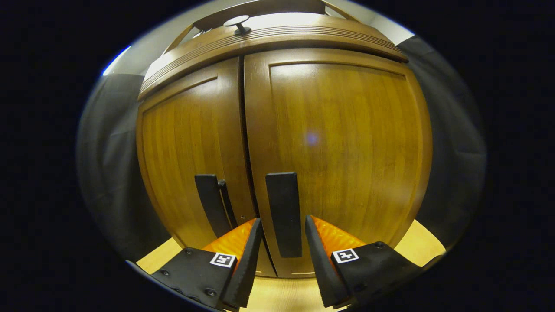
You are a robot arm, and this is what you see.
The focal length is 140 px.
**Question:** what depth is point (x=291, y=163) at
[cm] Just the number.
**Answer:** 17.0

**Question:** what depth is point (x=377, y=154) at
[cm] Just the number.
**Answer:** 15.5

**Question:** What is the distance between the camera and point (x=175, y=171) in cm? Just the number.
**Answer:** 19.9

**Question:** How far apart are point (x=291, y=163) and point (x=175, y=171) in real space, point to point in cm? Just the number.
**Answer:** 20.3

